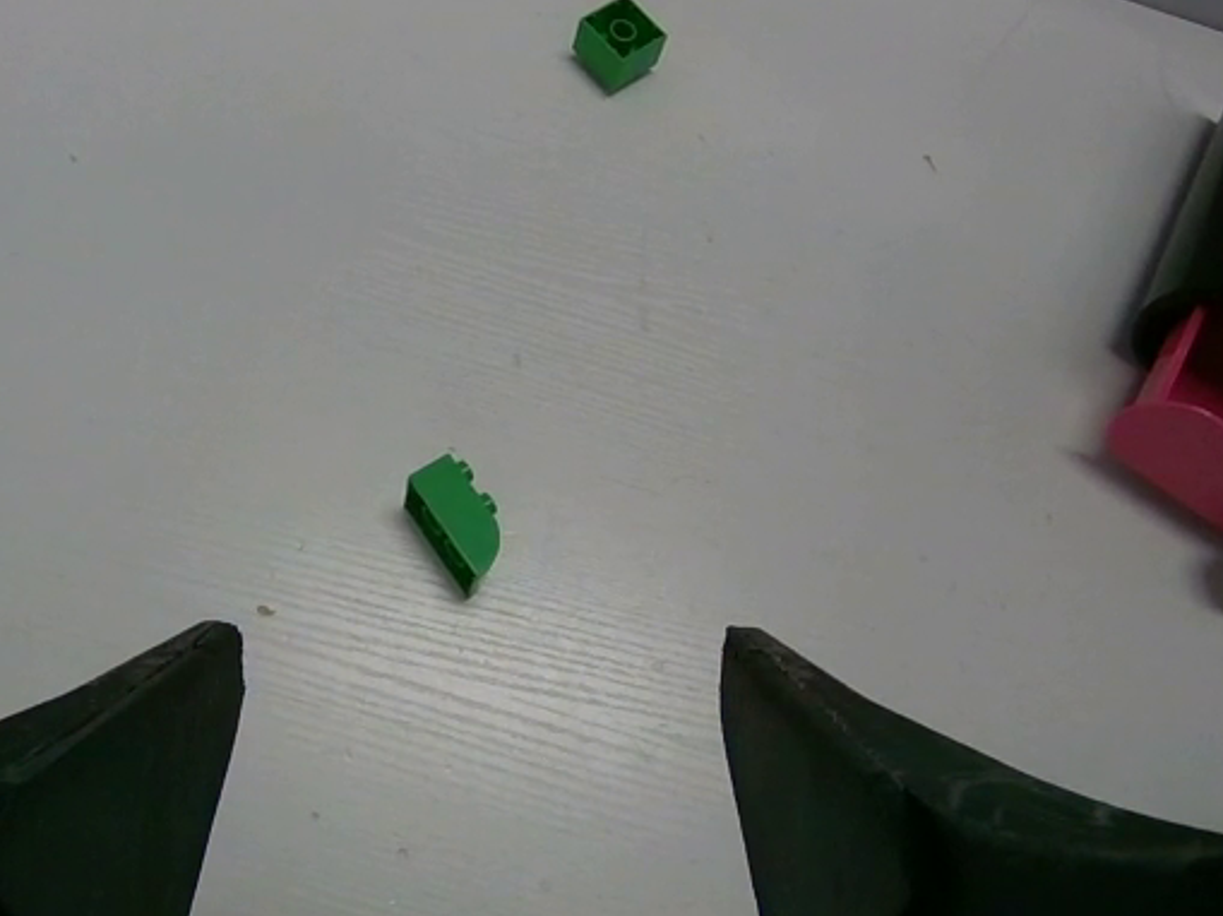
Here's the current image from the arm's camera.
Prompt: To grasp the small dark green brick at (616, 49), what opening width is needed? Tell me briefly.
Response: 1.6 inches or so.

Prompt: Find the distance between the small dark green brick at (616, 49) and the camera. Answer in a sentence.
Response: It's 18.1 inches away.

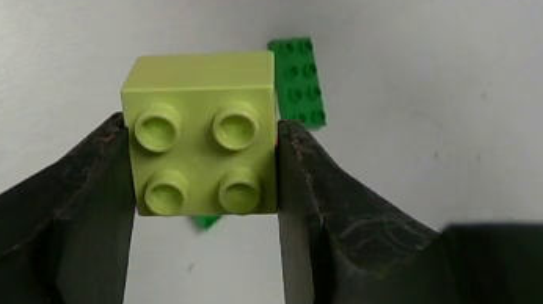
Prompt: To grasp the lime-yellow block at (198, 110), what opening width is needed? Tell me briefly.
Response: 1.2 inches or so.

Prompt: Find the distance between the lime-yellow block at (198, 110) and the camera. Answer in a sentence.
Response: It's 5.0 inches away.

